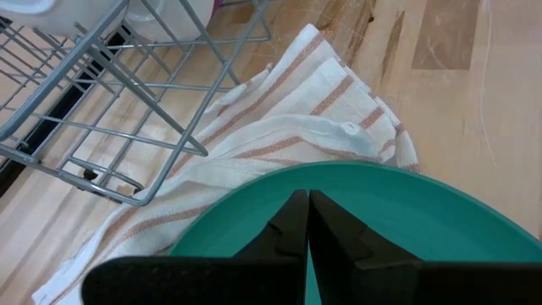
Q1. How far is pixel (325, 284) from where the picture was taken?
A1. Roughly 7.7cm from the viewpoint.

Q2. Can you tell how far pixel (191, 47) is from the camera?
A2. 39.5cm.

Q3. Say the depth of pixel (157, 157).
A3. Pixel (157, 157) sits about 31.1cm away.

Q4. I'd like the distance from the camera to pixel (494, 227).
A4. About 13.2cm from the camera.

